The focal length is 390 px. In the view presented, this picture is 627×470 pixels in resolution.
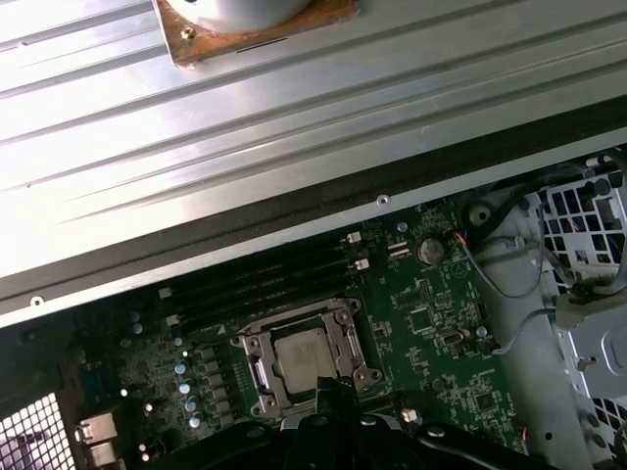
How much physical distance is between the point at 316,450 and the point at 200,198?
0.26m

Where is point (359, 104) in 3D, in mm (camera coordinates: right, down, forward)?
(37, -111, 318)

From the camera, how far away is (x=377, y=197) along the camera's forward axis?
14.9cm

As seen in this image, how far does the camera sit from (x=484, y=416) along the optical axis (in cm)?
29.4

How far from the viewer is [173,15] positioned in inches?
12.30

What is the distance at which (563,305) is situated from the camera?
24.0 centimetres

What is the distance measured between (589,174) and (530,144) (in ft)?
0.42

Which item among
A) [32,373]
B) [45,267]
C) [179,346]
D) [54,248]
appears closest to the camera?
[45,267]

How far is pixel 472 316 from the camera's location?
0.975ft

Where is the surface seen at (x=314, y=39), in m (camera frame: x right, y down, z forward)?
(0.001, -0.165, 0.318)

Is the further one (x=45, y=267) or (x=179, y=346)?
(x=179, y=346)

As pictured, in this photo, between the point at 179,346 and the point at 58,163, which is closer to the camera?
the point at 179,346

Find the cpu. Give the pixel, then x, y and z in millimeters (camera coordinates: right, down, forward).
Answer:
(305, 355), at (-6, 86, 286)

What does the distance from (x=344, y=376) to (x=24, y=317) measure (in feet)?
0.67

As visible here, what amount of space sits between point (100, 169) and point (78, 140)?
0.101ft

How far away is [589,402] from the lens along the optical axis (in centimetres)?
30.3

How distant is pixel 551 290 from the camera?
31.1cm

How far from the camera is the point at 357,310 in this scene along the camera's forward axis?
0.972 ft
